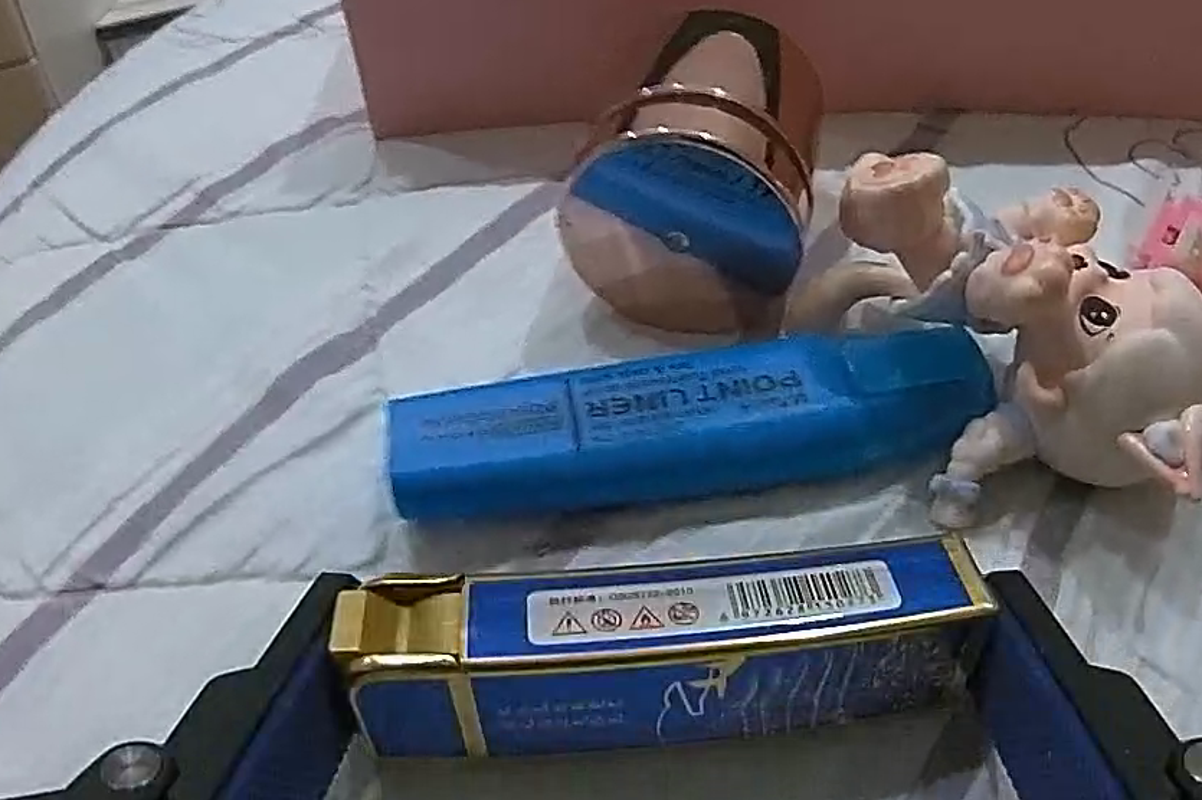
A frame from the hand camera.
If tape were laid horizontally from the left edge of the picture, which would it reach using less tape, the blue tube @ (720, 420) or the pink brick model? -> The blue tube
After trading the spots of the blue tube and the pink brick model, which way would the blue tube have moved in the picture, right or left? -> Right
